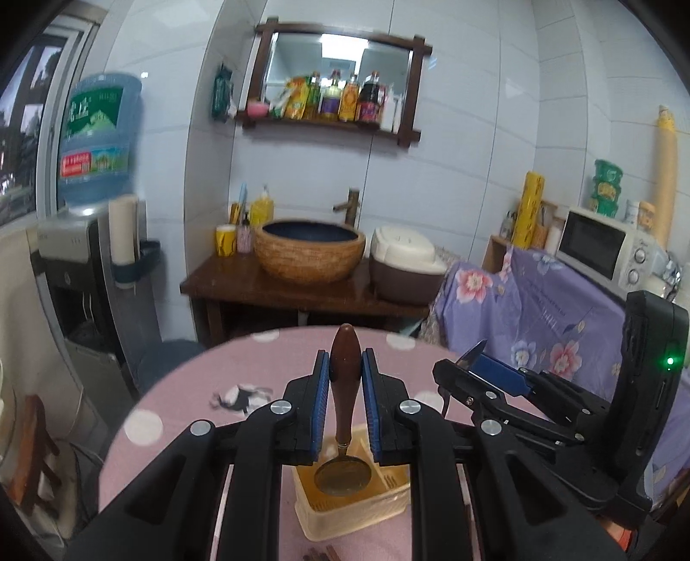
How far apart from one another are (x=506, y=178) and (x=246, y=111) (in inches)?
49.15

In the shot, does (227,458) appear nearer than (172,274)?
Yes

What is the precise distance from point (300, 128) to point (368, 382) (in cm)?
112.7

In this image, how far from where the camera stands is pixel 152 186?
627mm

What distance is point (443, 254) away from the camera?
103.3cm

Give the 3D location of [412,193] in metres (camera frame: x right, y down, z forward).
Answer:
(0.300, -0.431, 1.106)

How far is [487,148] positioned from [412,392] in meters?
1.181

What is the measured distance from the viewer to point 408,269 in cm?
71.2

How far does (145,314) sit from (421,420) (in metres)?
0.981

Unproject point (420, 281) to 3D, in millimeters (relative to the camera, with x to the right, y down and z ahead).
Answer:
(214, -22, 734)

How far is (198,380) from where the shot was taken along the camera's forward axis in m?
0.399

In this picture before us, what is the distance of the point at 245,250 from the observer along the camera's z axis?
3.311 ft

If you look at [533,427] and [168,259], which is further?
[168,259]

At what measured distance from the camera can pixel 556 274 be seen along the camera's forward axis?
30.05 inches

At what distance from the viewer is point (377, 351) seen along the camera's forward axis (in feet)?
1.871

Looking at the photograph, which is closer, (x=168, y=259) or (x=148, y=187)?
(x=148, y=187)

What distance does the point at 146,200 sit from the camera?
642mm

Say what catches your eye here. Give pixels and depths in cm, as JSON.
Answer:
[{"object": "brass spoon", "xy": [343, 401], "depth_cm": 12.4}, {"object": "cream plastic utensil caddy", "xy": [354, 513], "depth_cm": 16.4}]
